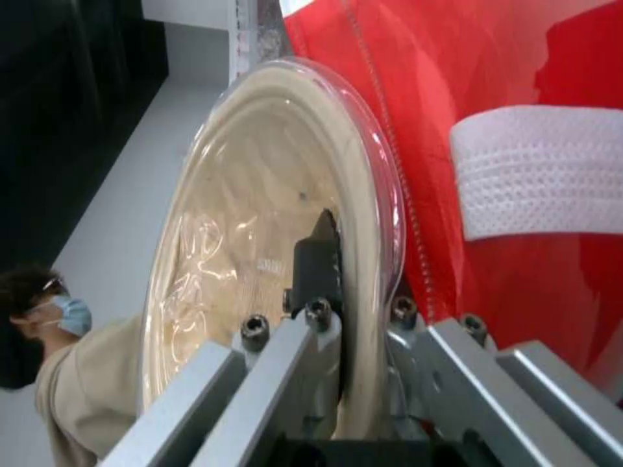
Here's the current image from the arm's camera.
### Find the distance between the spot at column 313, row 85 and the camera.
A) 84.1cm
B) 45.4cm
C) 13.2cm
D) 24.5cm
C) 13.2cm

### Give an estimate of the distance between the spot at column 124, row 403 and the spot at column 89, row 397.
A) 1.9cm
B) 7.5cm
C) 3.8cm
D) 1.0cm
B) 7.5cm

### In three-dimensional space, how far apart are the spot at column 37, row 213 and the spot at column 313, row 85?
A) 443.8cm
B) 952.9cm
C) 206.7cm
A) 443.8cm

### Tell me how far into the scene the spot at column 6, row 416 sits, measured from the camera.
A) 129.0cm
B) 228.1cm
B) 228.1cm

